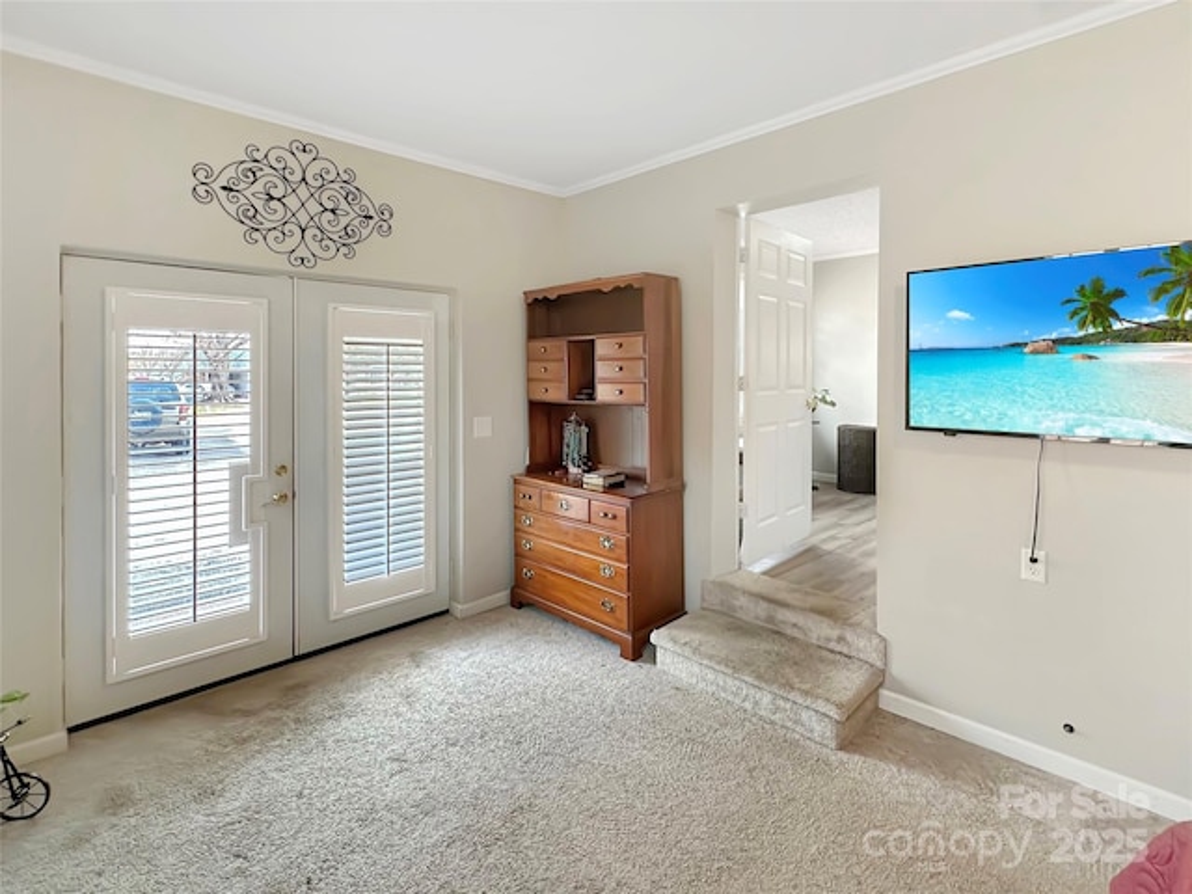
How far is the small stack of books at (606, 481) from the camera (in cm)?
360.6
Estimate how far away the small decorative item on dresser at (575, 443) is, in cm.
404.3
